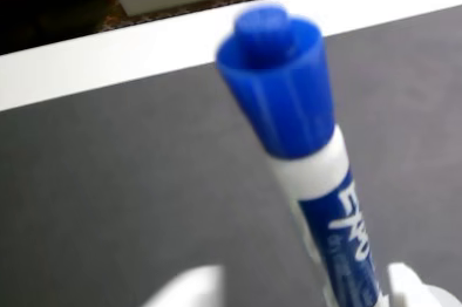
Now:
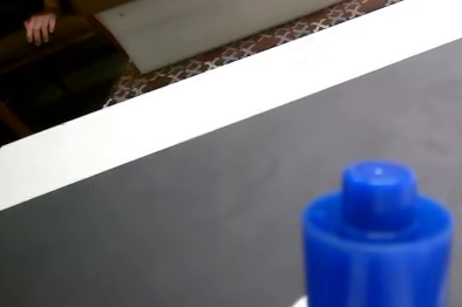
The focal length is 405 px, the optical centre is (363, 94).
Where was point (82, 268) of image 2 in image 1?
[78, 168]
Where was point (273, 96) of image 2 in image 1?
hidden
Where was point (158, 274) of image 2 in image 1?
[153, 177]
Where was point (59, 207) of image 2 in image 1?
[54, 116]
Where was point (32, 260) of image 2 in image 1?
[26, 159]
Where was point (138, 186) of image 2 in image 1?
[135, 104]
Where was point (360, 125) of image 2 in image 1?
[350, 71]
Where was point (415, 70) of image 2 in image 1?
[405, 30]
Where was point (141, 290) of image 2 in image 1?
[136, 188]
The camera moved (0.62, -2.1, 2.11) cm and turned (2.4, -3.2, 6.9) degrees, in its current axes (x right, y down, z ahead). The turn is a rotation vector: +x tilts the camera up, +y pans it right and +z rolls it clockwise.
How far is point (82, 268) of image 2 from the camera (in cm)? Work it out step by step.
Same point in image 1: (78, 168)
Lens distortion: small
With the camera's turn undone = (78, 168) rotated by (-2.4, 3.2, -6.9) degrees = (119, 214)
Parallax in y = 214 - 268 = -54 px
Pixels from centre = 214 - 94 = 120 px
Depth = (focal length * move down - pixels from centre * move ahead) / parallax = (405 * (-2.1) - 120 * 2.11) / (-54) = (-850.5 - 253.2) / (-54) = -1103.7 / (-54) = 20.4 cm
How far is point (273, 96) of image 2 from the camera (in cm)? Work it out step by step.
Same point in image 1: hidden, so can't triangulate
Depth ~ 26.9 cm
